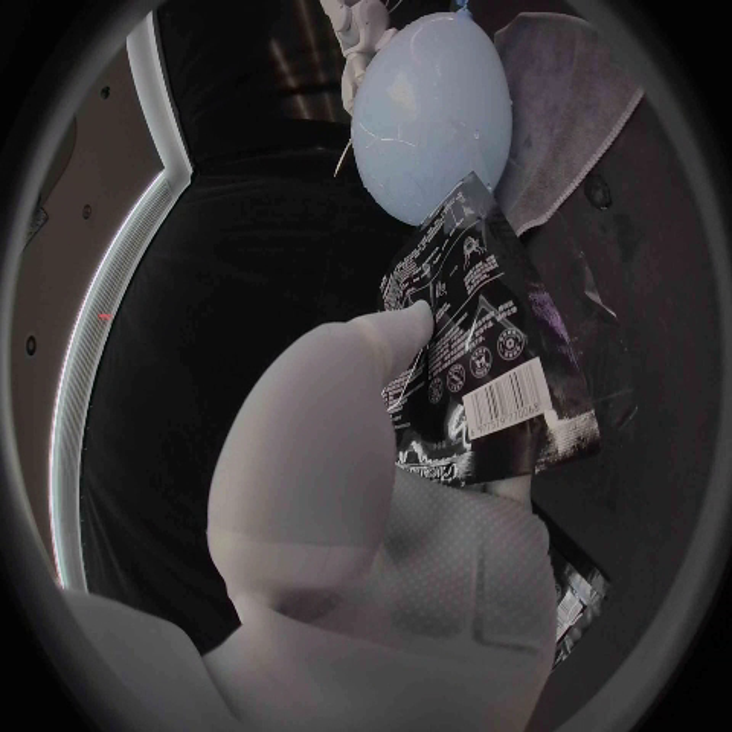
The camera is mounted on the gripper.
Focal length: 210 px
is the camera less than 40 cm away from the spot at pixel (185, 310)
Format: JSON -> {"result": false}
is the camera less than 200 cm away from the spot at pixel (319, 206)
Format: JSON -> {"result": true}
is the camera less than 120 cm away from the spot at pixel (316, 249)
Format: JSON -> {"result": true}
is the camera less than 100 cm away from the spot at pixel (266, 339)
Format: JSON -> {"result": true}
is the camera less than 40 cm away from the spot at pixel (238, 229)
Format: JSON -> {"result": false}
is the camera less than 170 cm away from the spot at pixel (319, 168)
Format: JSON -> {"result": true}
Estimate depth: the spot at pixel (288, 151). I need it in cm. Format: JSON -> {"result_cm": 95.2}
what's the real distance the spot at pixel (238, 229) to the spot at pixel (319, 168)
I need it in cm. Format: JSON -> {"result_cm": 53.7}
